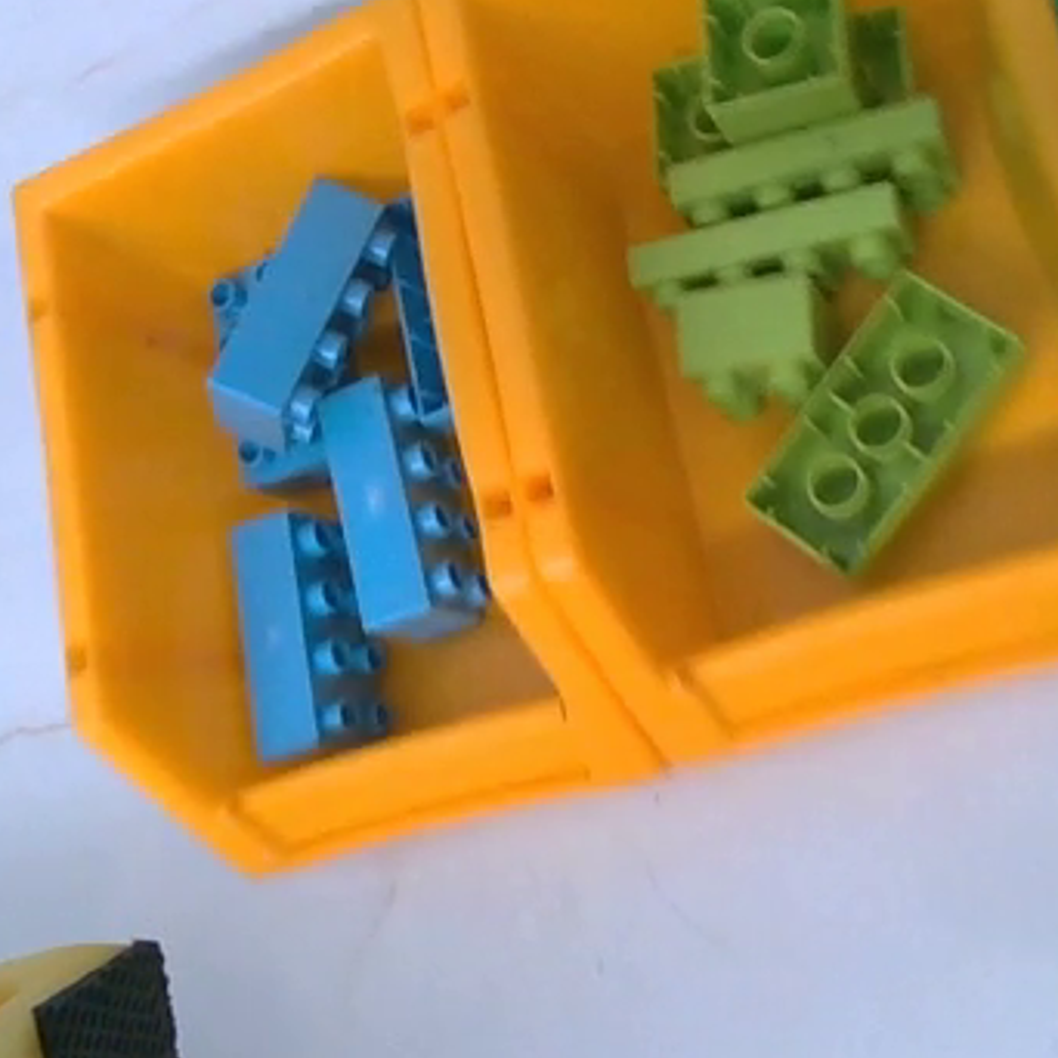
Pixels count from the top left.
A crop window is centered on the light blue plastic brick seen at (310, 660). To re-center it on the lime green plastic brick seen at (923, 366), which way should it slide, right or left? right
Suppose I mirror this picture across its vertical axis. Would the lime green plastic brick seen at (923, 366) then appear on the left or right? left
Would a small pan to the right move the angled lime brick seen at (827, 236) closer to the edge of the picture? no
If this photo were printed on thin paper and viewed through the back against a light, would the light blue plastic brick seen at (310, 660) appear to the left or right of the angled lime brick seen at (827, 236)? right
